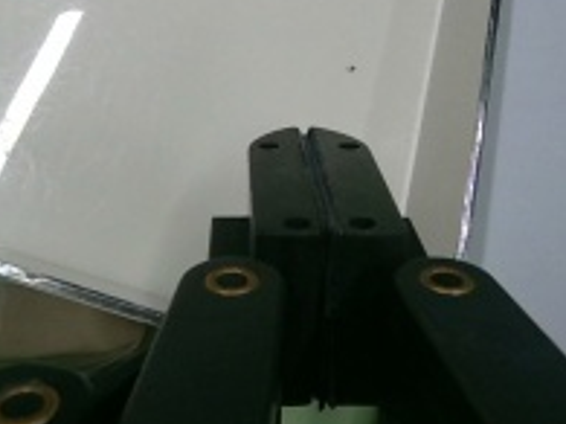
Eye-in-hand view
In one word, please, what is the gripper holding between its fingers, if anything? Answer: Nothing
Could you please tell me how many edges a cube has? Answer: A cube has 12 edges.
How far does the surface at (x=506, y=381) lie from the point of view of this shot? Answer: 6.2cm
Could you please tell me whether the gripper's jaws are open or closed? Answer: Closed together
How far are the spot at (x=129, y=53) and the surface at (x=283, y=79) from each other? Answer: 3.7cm
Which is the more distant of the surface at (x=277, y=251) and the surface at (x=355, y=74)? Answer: the surface at (x=355, y=74)
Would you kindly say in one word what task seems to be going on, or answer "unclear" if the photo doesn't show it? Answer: Unclear
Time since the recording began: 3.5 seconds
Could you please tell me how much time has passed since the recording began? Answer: It has been 3.5 seconds since the recording began.
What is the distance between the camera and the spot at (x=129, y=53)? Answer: 14.7cm
